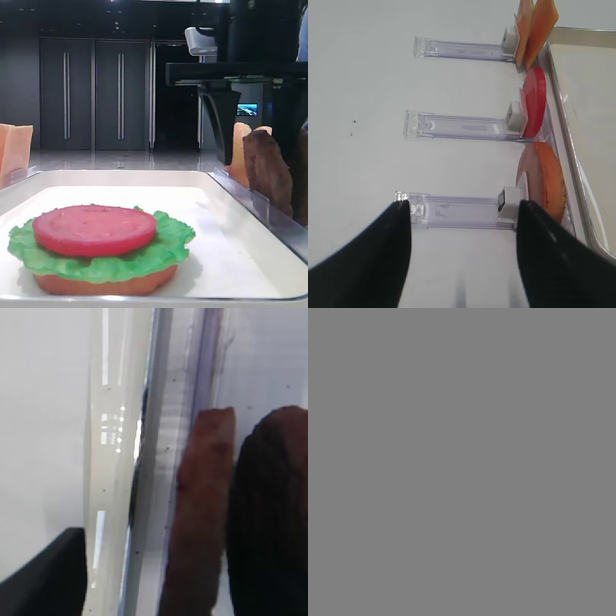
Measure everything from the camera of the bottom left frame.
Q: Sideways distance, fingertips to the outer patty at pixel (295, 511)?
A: right by 36 mm
